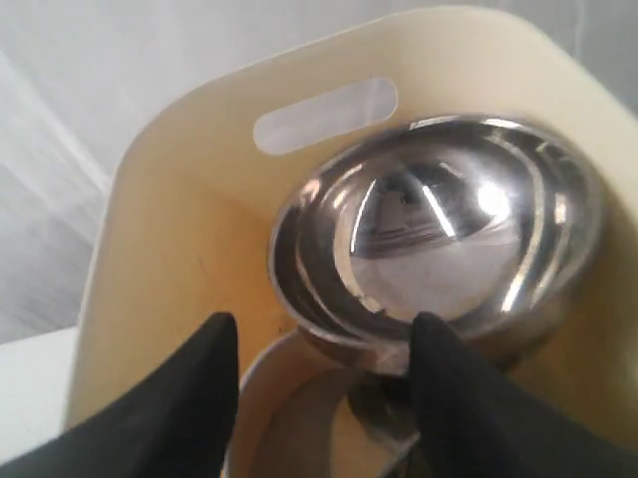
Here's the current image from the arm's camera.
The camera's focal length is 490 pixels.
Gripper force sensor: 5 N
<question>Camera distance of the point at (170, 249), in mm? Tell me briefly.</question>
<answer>Roughly 221 mm.</answer>
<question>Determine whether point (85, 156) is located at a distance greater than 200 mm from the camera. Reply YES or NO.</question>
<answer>YES.</answer>
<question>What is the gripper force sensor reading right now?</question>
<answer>The gripper force sensor reads 5 N.</answer>
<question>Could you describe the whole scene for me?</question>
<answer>A cream-coloured plastic tub with a slot-shaped handle hole fills most of the view, and a shiny metal bowl sits tilted inside it on top of other rounded items. Two dark, blurry gripper fingers reach in from the bottom of the picture. The background behind the tub is a blurry grey, with a white surface at the lower left.</answer>
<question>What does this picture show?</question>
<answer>It shows a shiny metal bowl resting with other dishes inside a cream-coloured plastic tub, with two dark gripper fingers in the foreground.</answer>
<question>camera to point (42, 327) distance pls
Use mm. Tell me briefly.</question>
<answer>The camera is 460 mm from point (42, 327).</answer>
